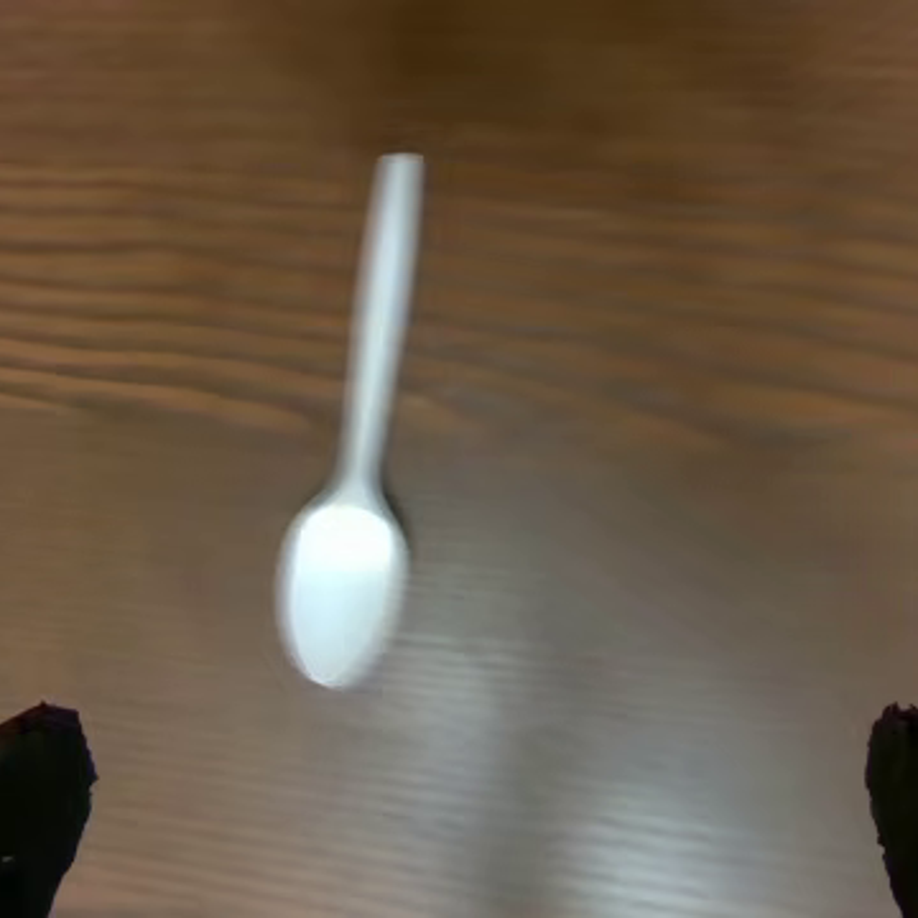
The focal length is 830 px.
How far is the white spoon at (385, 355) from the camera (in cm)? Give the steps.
Actual size ≈ 16.7 cm
Edges: (320, 682), (423, 169)
Apparent size = √((423 - 320)² + (682 - 169)²) = 523 px
Depth = focal length × actual size / apparent size = 830 × 16.7 / 523 = 26.5 cm
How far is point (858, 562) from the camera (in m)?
0.267
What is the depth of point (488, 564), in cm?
27.6
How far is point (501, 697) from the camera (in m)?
0.283
